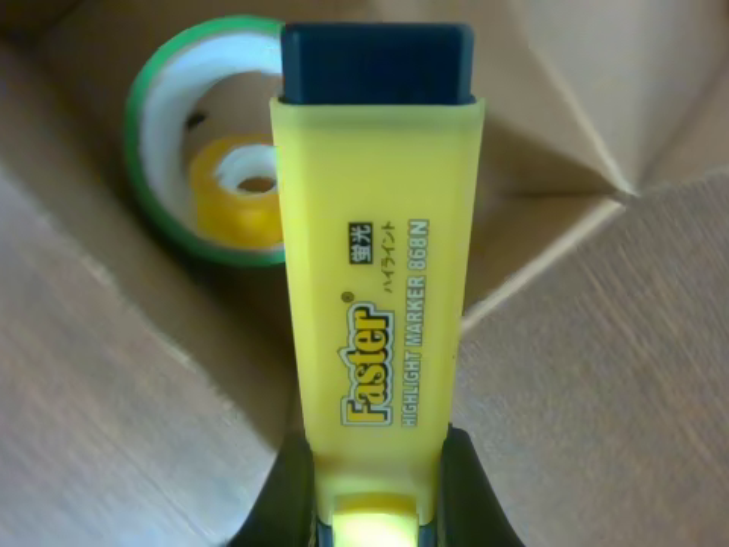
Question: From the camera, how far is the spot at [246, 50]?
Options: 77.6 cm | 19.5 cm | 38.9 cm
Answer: 19.5 cm

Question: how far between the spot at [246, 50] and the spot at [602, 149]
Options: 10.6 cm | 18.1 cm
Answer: 18.1 cm

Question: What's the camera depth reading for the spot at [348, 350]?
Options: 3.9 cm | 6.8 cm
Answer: 6.8 cm

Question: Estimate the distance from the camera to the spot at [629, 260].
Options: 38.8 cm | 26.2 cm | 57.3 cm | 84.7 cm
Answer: 26.2 cm

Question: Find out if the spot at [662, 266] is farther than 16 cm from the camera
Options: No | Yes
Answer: Yes

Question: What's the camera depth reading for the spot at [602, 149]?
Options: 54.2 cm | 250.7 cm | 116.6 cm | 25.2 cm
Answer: 25.2 cm

